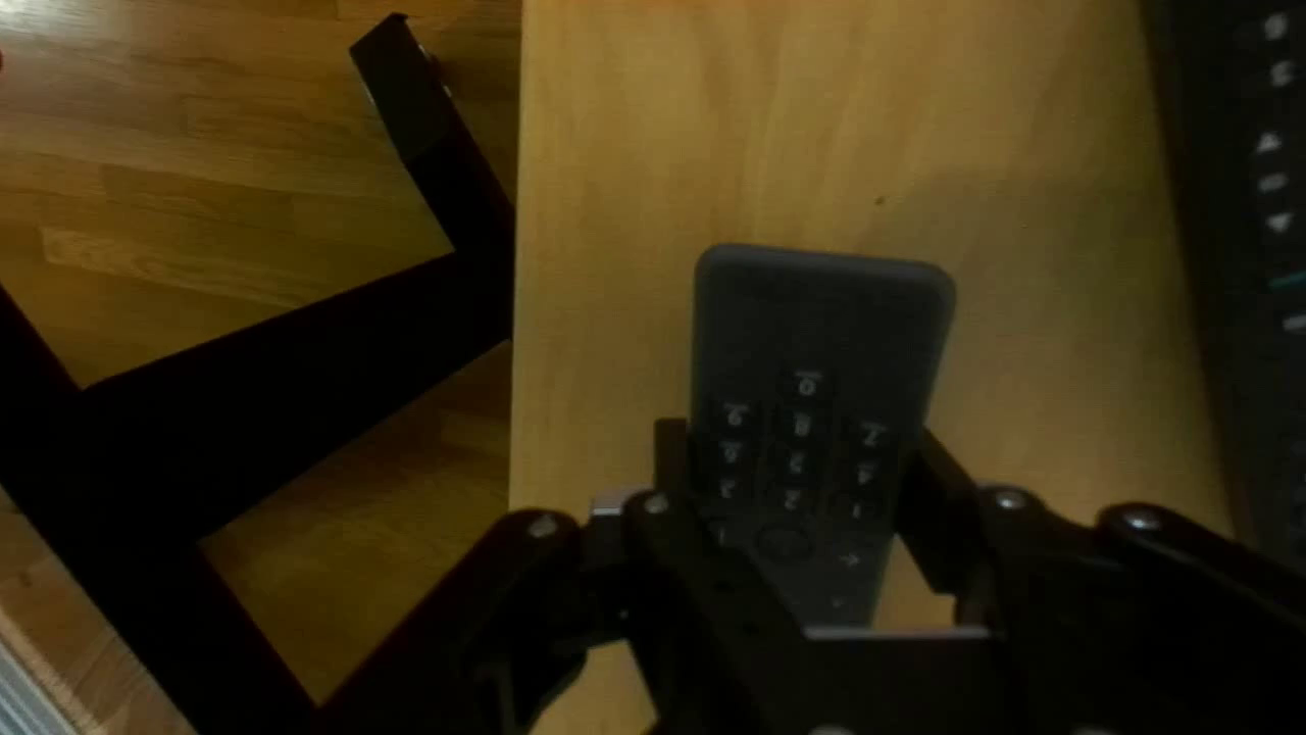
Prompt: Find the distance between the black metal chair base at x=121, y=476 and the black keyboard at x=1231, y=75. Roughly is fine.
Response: Roughly 45 cm.

